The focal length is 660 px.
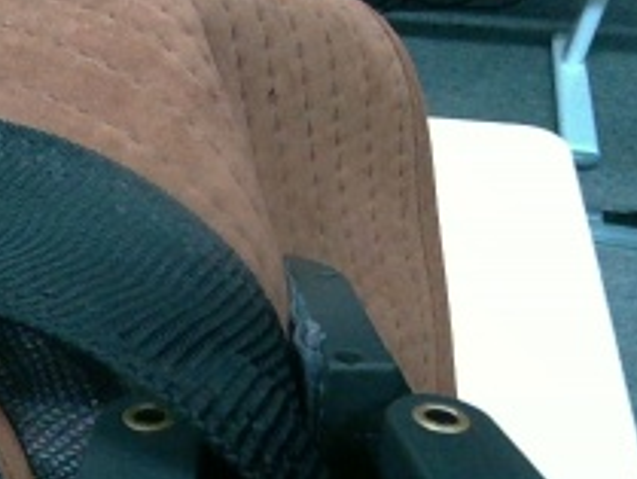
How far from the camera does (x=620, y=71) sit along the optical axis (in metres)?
1.755

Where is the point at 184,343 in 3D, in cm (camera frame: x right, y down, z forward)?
(-1.5, 1.2, 7.3)

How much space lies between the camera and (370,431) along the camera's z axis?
0.078 m

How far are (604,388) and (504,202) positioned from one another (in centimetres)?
13.2

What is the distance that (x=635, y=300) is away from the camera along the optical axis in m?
1.212

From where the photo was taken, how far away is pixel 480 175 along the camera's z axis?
445 millimetres

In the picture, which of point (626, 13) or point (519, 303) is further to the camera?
point (626, 13)

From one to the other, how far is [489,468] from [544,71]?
1781 millimetres

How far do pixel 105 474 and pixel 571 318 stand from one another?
33.7cm

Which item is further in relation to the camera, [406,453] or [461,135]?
[461,135]

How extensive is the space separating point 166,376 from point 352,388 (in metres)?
0.023

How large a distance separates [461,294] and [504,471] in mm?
309

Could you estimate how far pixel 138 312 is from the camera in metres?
0.073

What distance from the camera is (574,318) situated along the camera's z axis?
36.5 cm

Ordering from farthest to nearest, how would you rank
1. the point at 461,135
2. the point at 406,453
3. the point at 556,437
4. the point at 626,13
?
the point at 626,13 > the point at 461,135 > the point at 556,437 > the point at 406,453

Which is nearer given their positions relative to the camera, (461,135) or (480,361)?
(480,361)

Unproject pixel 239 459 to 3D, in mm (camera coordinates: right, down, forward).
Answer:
(-8, 23, 68)

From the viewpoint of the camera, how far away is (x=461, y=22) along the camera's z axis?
188.3 centimetres

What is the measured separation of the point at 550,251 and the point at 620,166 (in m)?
1.188

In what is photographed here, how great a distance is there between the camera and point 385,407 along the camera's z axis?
0.078 m

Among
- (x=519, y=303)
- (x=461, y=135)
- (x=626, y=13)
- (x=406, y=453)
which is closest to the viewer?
(x=406, y=453)

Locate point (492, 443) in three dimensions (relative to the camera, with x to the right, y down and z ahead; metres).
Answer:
(0.018, 0.021, 0.072)

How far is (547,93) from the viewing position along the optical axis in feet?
5.453
